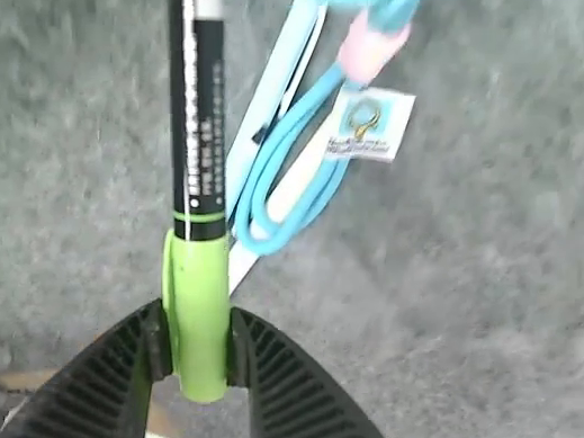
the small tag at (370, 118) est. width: 3.1 cm
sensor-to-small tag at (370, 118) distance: 20.6 cm
